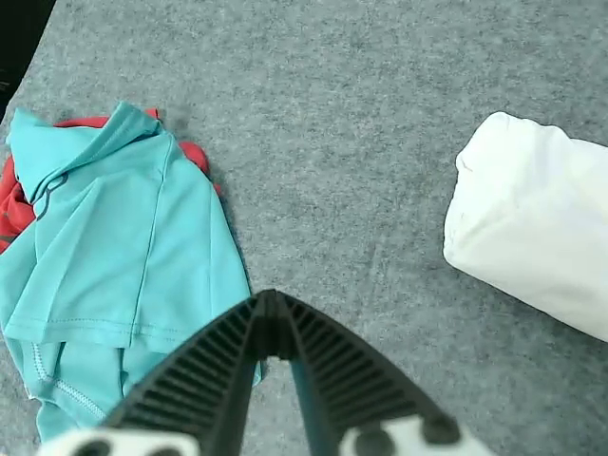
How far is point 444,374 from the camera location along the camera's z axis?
0.283 metres

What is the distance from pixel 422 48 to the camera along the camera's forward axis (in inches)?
13.22

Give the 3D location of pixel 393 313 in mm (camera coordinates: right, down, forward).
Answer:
(64, 58, 298)

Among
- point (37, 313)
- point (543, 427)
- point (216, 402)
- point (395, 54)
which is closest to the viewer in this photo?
point (216, 402)

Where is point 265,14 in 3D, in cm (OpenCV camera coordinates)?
(-3.2, -18.6, 37.4)

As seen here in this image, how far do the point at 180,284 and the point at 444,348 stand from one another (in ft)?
0.629

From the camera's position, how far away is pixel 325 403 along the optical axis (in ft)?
0.284

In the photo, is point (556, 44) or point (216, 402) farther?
point (556, 44)

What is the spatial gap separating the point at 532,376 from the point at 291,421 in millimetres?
160

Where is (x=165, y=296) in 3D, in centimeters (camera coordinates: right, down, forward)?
(-10.0, 5.0, 31.5)

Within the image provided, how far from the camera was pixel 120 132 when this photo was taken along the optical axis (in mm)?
313

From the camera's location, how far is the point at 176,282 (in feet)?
1.044

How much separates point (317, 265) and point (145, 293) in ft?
0.415

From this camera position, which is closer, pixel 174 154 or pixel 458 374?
pixel 458 374

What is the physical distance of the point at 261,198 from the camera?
1.105 feet

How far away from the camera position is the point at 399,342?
0.960ft

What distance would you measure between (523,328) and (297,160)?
0.649 feet

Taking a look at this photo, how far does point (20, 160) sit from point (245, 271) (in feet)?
0.625

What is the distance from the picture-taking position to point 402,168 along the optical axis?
12.52 inches

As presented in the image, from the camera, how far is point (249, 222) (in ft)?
1.097

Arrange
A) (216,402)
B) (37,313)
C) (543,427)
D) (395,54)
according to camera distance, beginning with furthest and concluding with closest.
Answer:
(395,54) > (37,313) > (543,427) > (216,402)

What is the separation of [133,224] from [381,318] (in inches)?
7.51

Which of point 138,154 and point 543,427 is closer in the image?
point 543,427
